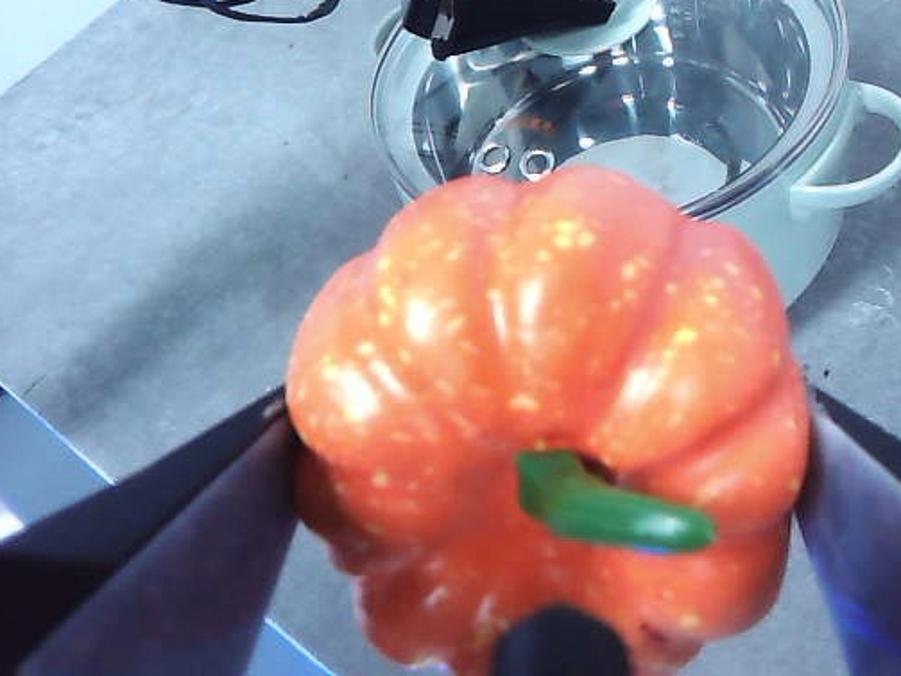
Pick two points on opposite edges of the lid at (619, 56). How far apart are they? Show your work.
Real span ≈ 24.5 cm
Edge pixels: (389, 42), (845, 71)
Apparent span = √((845 - 389)² + (71 - 42)²) = 457 px
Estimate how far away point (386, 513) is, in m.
0.093
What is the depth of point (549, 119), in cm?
53.3
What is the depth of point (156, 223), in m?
0.613
